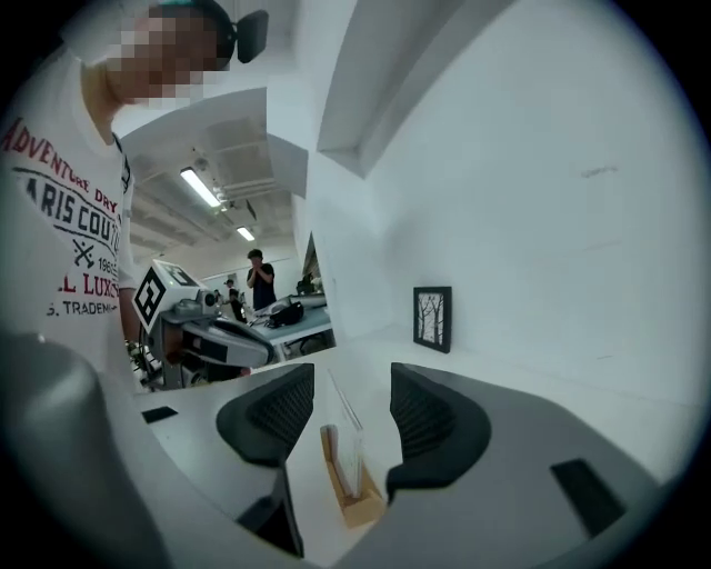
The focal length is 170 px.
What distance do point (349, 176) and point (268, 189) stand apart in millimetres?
2775

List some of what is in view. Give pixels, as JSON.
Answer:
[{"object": "small wooden holder", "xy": [356, 501]}, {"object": "clear card", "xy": [348, 436]}]

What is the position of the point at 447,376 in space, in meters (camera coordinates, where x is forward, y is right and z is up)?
(0.067, 0.044, -0.044)

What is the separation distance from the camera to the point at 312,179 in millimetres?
569

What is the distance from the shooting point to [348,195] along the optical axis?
56.5 centimetres

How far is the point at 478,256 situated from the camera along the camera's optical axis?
26.4 cm

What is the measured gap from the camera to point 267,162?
2.28 meters

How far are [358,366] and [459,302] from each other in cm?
27.9

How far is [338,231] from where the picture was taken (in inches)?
21.88

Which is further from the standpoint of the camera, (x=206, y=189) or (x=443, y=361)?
(x=206, y=189)

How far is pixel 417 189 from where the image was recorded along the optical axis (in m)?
0.36

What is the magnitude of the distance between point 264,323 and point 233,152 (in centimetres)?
256.6

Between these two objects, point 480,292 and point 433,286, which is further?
point 433,286

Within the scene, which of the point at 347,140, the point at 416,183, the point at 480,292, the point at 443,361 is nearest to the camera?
the point at 480,292

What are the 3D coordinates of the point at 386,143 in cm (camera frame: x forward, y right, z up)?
(40.8, 9.7, 40.9)

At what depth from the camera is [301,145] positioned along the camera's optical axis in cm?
52.8

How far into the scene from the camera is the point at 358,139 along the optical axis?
52.4cm

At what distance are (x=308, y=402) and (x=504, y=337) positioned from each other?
333 millimetres
